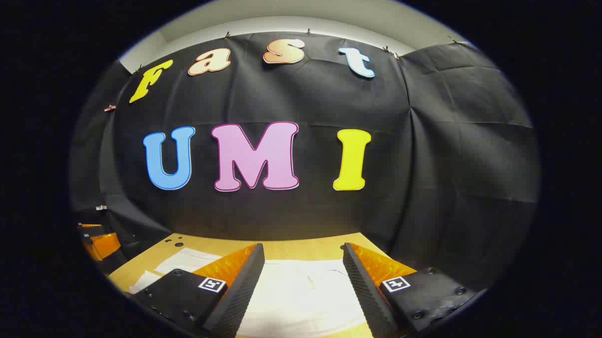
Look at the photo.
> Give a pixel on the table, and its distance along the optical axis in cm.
x=299, y=242, 68.3 cm
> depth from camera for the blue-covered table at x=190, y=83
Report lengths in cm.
I can't answer that: there isn't a blue-covered table in the photo.
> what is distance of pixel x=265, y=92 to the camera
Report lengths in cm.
~56.2 cm.
